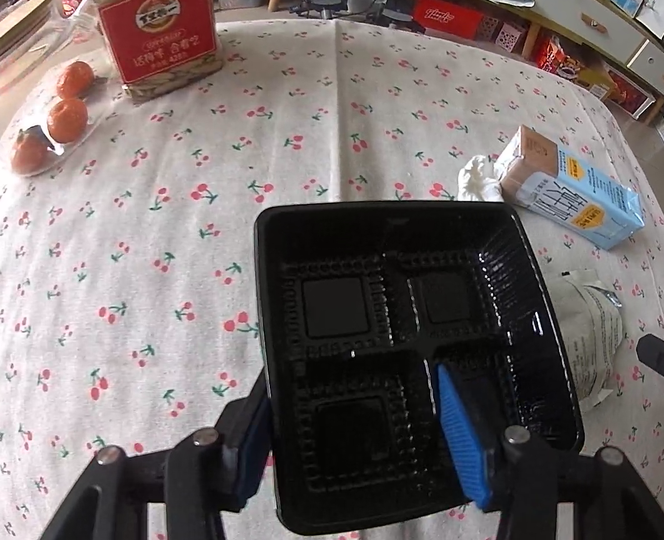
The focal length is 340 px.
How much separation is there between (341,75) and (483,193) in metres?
0.148

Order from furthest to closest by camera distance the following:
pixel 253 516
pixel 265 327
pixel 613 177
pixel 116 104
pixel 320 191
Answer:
pixel 613 177 > pixel 116 104 > pixel 320 191 > pixel 253 516 > pixel 265 327

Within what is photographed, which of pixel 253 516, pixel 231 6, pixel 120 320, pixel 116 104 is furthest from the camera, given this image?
pixel 231 6

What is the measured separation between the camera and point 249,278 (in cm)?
17.6

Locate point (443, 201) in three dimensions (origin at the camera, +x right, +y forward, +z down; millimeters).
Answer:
(46, 134, -29)

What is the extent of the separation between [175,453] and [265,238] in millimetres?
78

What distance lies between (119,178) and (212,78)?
113 mm

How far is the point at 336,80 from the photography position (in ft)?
0.790

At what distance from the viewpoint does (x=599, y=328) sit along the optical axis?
6.64 inches

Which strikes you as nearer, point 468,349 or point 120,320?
point 468,349

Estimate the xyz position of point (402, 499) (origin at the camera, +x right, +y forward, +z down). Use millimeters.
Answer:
(22, 93, 76)

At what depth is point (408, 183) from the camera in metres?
0.216

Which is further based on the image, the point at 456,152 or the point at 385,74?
the point at 385,74

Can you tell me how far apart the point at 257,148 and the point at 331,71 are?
101 mm

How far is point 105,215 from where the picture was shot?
7.23 inches

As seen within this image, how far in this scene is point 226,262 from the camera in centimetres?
17.9

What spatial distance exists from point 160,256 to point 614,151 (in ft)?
1.458

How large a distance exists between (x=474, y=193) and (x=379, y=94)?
0.384 feet

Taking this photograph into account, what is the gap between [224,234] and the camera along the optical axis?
18.5cm

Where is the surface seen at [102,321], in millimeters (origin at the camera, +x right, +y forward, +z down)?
(-129, 159, 27)

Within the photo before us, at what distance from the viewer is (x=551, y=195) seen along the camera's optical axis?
7.51 inches

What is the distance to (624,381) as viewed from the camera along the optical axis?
0.565 ft

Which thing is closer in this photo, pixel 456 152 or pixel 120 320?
pixel 120 320
